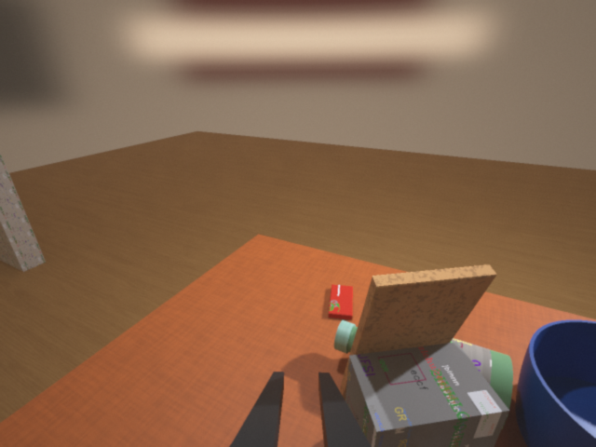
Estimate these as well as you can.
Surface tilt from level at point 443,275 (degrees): 17
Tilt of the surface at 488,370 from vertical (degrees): 70
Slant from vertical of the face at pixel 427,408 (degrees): 90
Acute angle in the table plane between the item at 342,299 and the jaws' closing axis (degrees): 82
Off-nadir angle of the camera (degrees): 64
